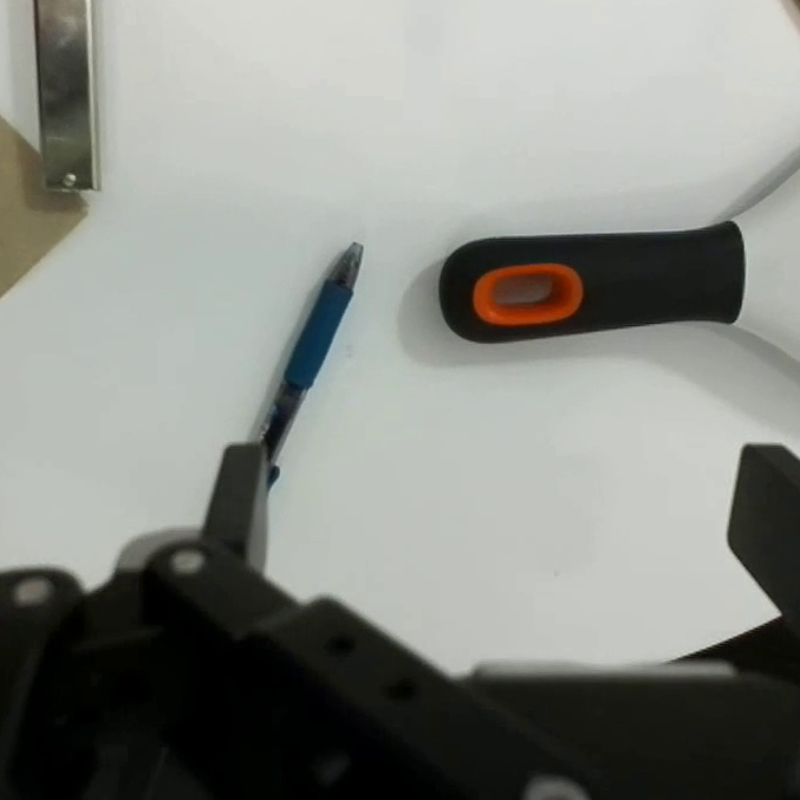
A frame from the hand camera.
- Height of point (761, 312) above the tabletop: 2.4 cm.
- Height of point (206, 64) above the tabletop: 0.0 cm.
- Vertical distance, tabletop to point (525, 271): 2.3 cm.
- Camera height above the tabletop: 30.7 cm.
